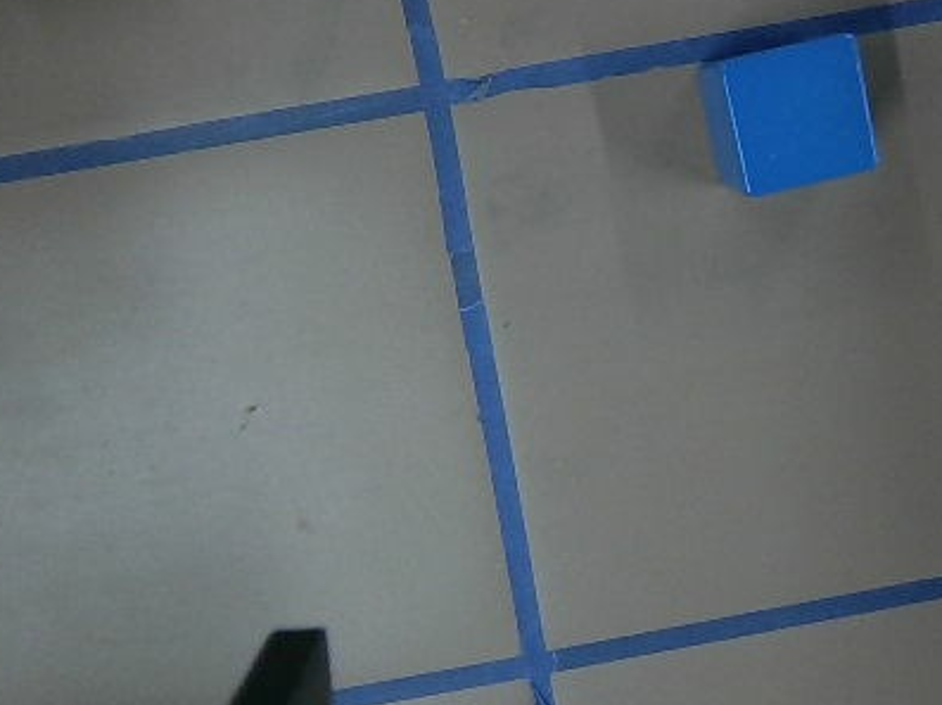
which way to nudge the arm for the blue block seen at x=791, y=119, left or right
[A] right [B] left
A
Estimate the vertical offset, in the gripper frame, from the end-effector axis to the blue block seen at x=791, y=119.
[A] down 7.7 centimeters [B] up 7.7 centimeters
B
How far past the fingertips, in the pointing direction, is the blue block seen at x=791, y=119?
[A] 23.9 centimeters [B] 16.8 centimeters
A
